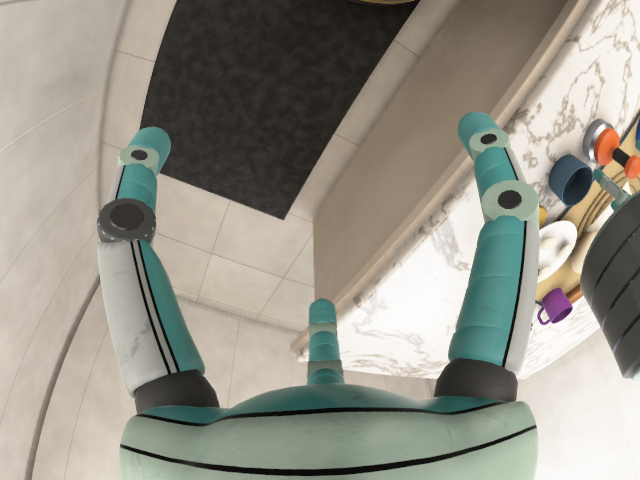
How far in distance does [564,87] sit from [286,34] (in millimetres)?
882

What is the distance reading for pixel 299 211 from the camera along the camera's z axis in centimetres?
135.1

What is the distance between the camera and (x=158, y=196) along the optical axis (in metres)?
1.248

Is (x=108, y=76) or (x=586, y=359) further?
(x=586, y=359)

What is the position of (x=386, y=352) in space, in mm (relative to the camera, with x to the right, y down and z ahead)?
(203, 343, 801)

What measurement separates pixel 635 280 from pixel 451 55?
2.876 ft

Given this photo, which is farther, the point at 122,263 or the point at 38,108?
the point at 38,108

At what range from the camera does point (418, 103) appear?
2.574 ft

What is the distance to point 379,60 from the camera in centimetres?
88.8

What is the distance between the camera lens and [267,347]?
1855mm

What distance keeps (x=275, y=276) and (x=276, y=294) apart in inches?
6.92

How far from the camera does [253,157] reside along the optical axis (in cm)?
114.4

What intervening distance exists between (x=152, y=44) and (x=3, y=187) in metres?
0.748

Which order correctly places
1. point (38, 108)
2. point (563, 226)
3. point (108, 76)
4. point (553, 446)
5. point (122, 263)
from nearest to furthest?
point (122, 263) < point (563, 226) < point (38, 108) < point (108, 76) < point (553, 446)

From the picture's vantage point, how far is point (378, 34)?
820mm

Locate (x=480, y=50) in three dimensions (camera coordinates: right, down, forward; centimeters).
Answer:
(42.8, -50.5, 55.0)

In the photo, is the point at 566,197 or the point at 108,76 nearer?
the point at 566,197

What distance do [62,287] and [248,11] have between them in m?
1.525

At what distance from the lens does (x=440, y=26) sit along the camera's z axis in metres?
0.786

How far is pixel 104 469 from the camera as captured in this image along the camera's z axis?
783mm

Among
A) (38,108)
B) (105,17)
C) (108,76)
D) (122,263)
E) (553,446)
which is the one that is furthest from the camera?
(553,446)

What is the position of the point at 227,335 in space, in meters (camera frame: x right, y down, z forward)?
(-0.624, 0.644, 1.767)

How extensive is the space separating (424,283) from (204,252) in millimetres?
1279
